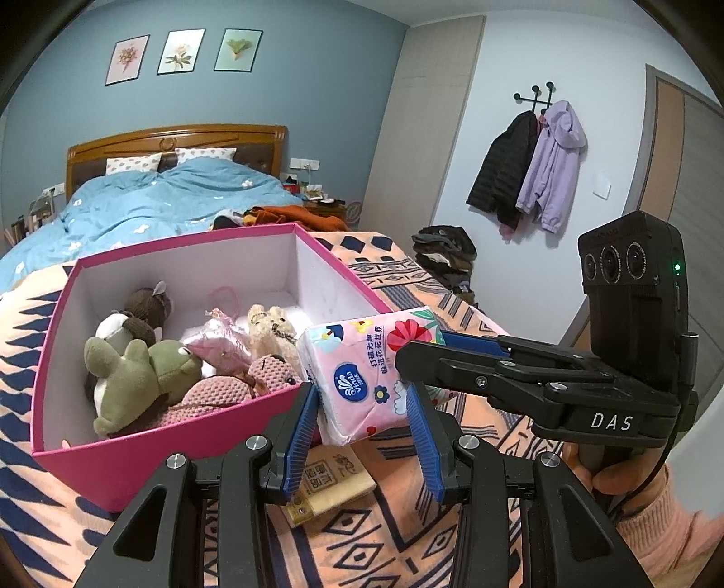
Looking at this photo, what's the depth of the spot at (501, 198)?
46.1 in
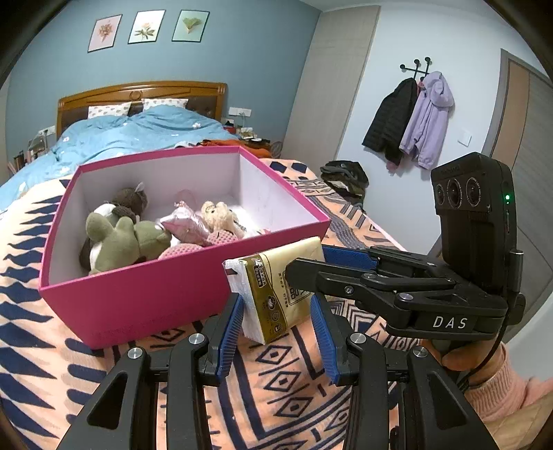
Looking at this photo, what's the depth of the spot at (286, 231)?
7.6 in
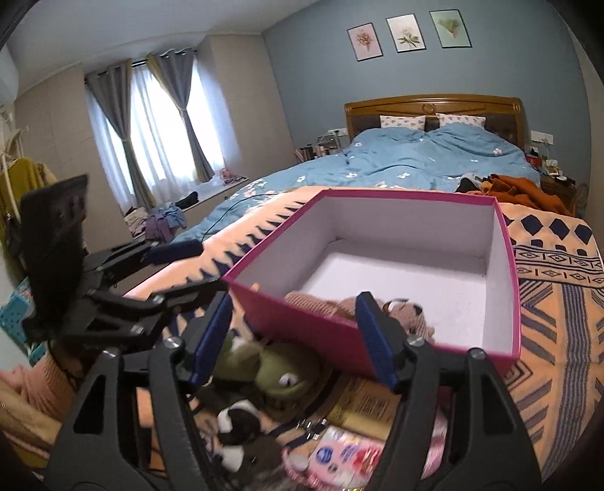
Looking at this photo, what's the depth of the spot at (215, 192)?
87.7 in
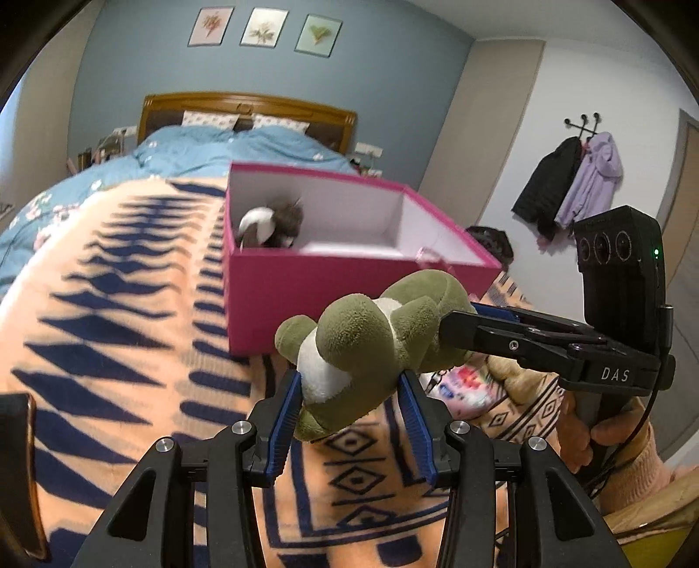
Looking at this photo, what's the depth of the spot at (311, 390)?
4.2 in
